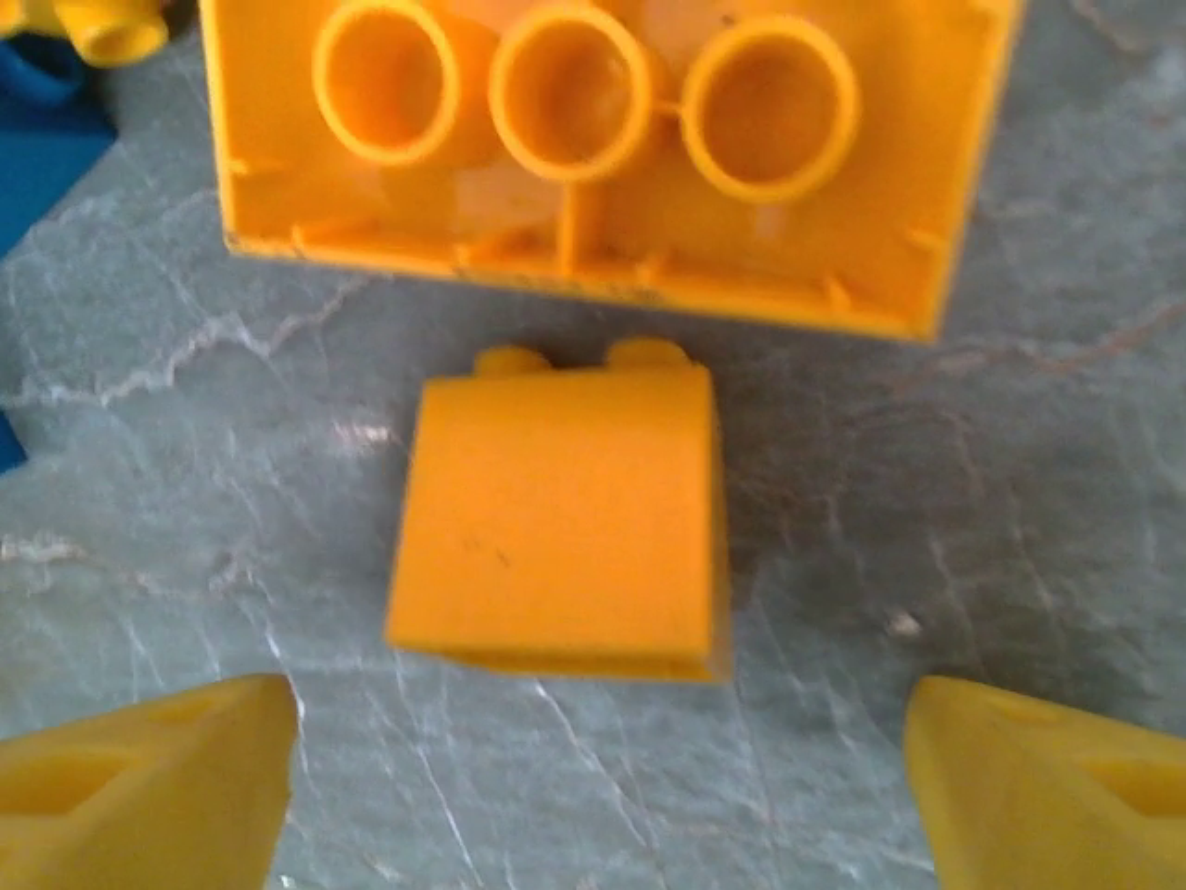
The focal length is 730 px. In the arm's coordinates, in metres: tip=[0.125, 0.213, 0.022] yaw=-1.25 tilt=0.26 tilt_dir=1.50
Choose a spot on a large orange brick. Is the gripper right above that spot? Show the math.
Large orange brick: pixel (612, 151)
Spot straight below the gripper: (619, 665)
Offset right in the image ≈ 0.003 m
Offset up in the image ≈ 0.066 m
Image right, in the arm's axes = (cos(yaw), sin(yaw)) = (cos(-1.25), sin(-1.25)) = (0.315, -0.949)
Image up, in the arm's axes = (-sin(yaw), cos(yaw)) = (0.949, 0.315)
Move = offset right × image right + offset up × image up = 0.003 × (0.315, -0.949) + 0.066 × (0.949, 0.315) = (0.064, 0.018) m
Target = tip + move = (0.125, 0.213) + (0.064, 0.018) = (0.189, 0.231) m
Distance to move = √(0.064² + 0.018²) = 0.066 m
Lined up (within 0.02 m)? 0.066 ≥ 0.02, so no
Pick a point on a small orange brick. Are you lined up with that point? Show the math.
Small orange brick: pixel (558, 510)
Spot straight below the gripper: (619, 665)
Offset right in the image ≈ -0.001 m
Offset up in the image ≈ 0.034 m
Image right, in the arm's axes = (cos(yaw), sin(yaw)) = (cos(-1.25), sin(-1.25)) = (0.315, -0.949)
Image up, in the arm's axes = (-sin(yaw), cos(yaw)) = (0.949, 0.315)
Move = offset right × image right + offset up × image up = -0.001 × (0.315, -0.949) + 0.034 × (0.949, 0.315) = (0.032, 0.012) m
Target = tip + move = (0.125, 0.213) + (0.032, 0.012) = (0.157, 0.225) m
Distance to move = √(0.032² + 0.012²) = 0.034 m
Lined up (within 0.02 m)? 0.034 ≥ 0.02, so no
